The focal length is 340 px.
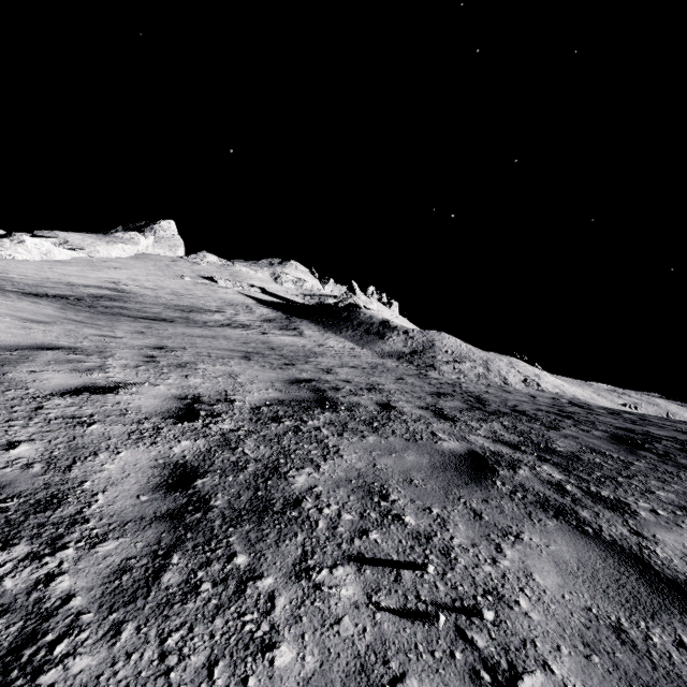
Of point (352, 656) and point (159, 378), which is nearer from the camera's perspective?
point (352, 656)

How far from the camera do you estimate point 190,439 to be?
306cm

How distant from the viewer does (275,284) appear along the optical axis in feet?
161

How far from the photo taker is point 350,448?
350 centimetres

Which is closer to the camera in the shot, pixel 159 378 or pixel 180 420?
pixel 180 420

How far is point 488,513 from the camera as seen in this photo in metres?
2.54

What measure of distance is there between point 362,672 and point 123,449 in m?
2.25

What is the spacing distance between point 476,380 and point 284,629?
1769 centimetres

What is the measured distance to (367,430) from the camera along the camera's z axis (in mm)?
4180

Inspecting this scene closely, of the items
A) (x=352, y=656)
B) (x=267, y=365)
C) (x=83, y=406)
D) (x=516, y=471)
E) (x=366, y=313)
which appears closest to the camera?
(x=352, y=656)

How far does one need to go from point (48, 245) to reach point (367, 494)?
1322 inches

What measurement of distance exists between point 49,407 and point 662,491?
236 inches

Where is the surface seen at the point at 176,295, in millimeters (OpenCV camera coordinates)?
(-13082, -3744, 26922)

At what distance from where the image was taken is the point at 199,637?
1280 millimetres

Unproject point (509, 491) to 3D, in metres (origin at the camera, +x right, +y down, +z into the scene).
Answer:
(1.45, 1.29, 3.00)

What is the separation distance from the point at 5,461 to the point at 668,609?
3.87 metres

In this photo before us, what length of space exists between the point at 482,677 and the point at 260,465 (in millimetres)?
1954

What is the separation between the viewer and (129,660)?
116 centimetres

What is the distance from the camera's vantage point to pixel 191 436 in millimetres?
3135

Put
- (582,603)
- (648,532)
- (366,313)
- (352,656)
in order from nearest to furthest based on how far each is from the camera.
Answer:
(352,656) → (582,603) → (648,532) → (366,313)

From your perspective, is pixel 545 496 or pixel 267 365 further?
pixel 267 365

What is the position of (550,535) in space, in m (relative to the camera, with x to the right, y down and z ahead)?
(1.42, 1.32, 2.37)

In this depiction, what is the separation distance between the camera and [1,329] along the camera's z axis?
16.6ft
